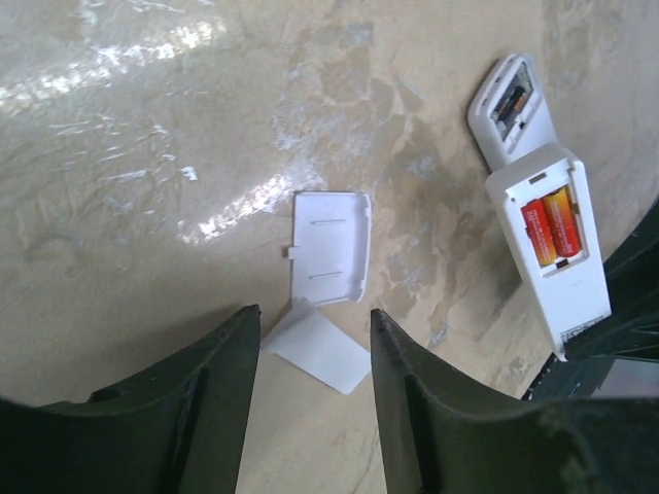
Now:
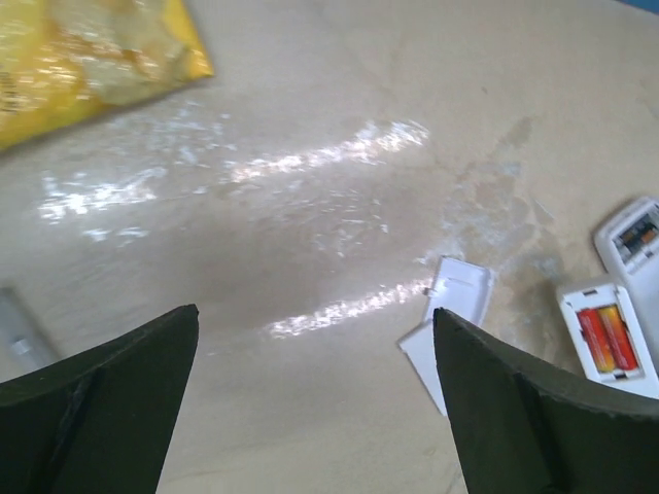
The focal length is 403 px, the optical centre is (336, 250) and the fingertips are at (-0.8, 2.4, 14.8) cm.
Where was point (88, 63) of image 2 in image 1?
out of view
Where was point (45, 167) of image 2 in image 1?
out of view
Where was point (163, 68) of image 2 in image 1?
out of view
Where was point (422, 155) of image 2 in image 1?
[219, 25]
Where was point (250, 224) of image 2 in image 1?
out of view
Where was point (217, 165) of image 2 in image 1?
out of view
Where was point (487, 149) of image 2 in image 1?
[323, 4]
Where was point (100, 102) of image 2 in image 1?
out of view
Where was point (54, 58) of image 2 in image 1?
out of view
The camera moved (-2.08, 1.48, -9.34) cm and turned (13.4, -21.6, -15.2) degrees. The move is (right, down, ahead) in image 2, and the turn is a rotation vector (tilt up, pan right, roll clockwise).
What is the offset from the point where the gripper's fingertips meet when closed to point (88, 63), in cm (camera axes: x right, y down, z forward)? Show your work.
In image 1: out of view, so can't triangulate
Depth ≈ 16.9 cm
Right of the camera ≈ -10.6 cm
Down from the camera ≈ -8.0 cm
From the fingertips = (right, down, depth) - fingertips = (-10.6, -8.0, 16.9) - (-0.8, 2.4, 14.8) = (-9.8, -10.4, 2.1) cm
Between the fingers? no
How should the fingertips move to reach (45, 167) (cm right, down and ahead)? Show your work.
In image 1: out of view, so can't triangulate
Depth ≈ 18.9 cm
Right of the camera ≈ -13.8 cm
Down from the camera ≈ -4.0 cm
From the fingertips = (right, down, depth) - fingertips = (-13.8, -4.0, 18.9) - (-0.8, 2.4, 14.8) = (-13.0, -6.4, 4.1) cm
Between the fingers? no
